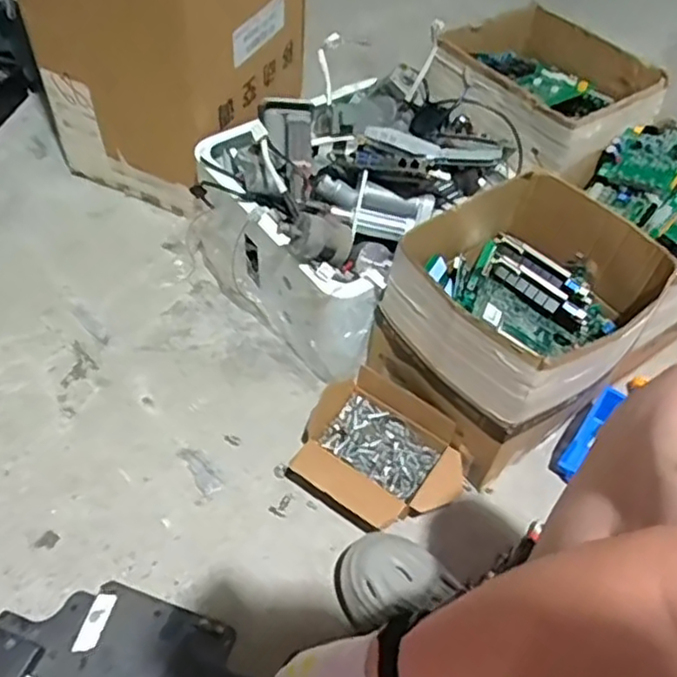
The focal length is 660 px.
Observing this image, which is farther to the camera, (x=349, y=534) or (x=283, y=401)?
(x=283, y=401)

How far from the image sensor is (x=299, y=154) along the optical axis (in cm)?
92.6

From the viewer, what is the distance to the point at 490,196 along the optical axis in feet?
3.047

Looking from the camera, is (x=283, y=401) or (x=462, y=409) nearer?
(x=462, y=409)

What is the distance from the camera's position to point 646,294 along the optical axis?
0.848 meters

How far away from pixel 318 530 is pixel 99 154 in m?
0.770

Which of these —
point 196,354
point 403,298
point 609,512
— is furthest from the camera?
point 196,354

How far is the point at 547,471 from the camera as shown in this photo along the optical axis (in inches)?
37.29

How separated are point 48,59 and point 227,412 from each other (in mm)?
632

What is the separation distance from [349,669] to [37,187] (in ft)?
3.483

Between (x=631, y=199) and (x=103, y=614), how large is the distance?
0.872 m

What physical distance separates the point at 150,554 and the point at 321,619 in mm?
231

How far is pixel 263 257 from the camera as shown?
0.980m

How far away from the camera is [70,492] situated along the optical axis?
0.882 m

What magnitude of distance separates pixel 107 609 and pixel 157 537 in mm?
145

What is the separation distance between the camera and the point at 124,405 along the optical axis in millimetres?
973

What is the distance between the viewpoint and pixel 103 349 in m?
1.031

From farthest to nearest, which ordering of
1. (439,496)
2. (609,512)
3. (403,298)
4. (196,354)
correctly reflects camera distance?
(196,354), (439,496), (403,298), (609,512)

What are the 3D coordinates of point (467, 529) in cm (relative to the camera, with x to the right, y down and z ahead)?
(16.9, 24.9, 86.3)

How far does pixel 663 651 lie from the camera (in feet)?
1.021

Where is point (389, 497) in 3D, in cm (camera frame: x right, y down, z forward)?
(6.6, 20.4, 85.1)

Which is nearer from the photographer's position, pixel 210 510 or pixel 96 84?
pixel 210 510

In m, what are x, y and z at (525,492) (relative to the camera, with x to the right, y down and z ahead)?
(0.262, 0.216, 0.929)
